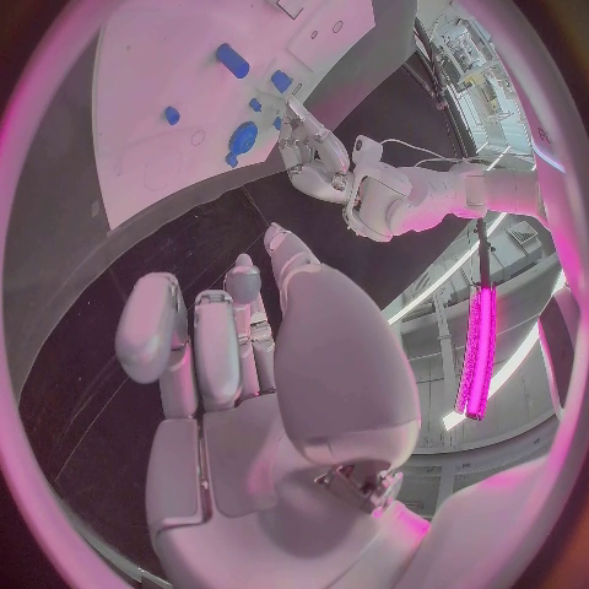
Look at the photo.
Which lies at the greater depth: the spot at pixel (x=228, y=247) or the spot at pixel (x=177, y=242)? Reply in plain English.
Answer:
Comparing the spot at pixel (x=228, y=247) with the spot at pixel (x=177, y=242), the object at greater depth is the spot at pixel (x=228, y=247).
Is the spot at pixel (x=190, y=160) nearer to the point the photo was taken from than the spot at pixel (x=188, y=144)? Yes or no?
Answer:
No
Is the spot at pixel (x=273, y=198) or the spot at pixel (x=179, y=136) the nearer one? Reply in plain English.
Answer:
Looking at the spot at pixel (x=273, y=198) and the spot at pixel (x=179, y=136), what sits nearer the lens is the spot at pixel (x=179, y=136).
What depth would a depth sensor at the camera report for the spot at pixel (x=388, y=277) in millimetres? Reply in plain English.
Answer:
The camera is separated from the spot at pixel (x=388, y=277) by 1104 mm.
